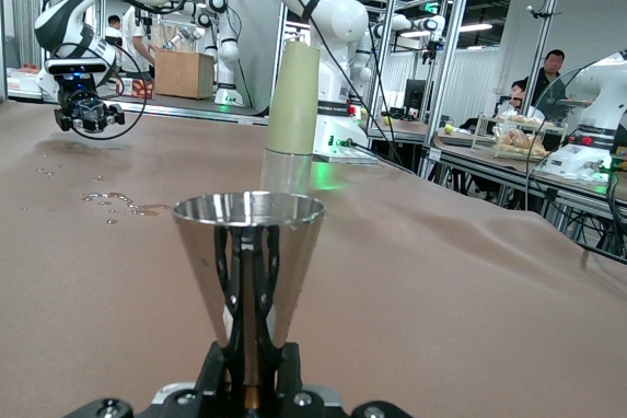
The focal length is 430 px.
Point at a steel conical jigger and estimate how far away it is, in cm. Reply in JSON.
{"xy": [248, 241], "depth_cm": 10.8}
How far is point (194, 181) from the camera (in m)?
0.723
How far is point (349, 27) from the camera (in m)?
1.050
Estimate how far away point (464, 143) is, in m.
2.249
